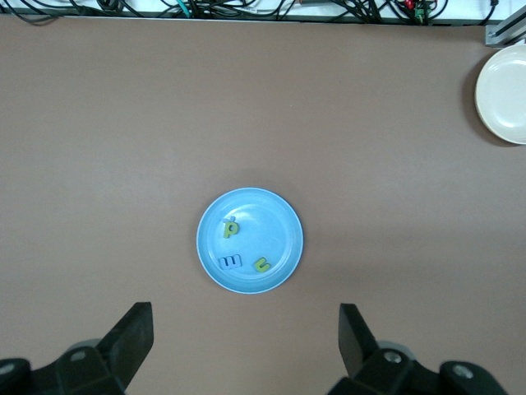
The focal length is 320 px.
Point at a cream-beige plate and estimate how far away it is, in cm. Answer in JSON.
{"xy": [503, 81], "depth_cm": 63.6}
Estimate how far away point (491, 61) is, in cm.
62.3
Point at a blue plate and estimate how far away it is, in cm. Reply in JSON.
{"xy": [283, 223], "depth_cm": 62.0}
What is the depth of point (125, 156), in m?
0.615
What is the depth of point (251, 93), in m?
0.627
